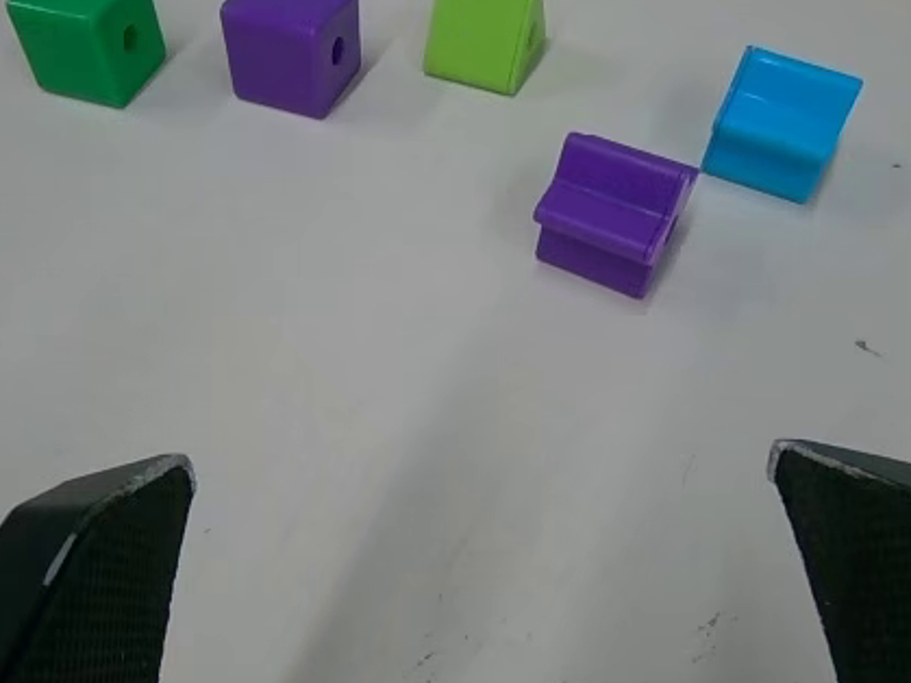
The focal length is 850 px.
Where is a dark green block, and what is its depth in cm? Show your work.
Position in the image: (88, 29)
Edges: (23, 49), (155, 13)
Size in the image = √((155 − 23)² + (49 − 13)²) = 137 px
True size ≈ 3.8 cm
Distance from the camera = focal length × true size / size in the image = 850 × 3.8 / 137 = 23.6 cm
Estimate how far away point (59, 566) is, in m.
0.067
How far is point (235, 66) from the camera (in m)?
0.239
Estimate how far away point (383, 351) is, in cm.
20.3
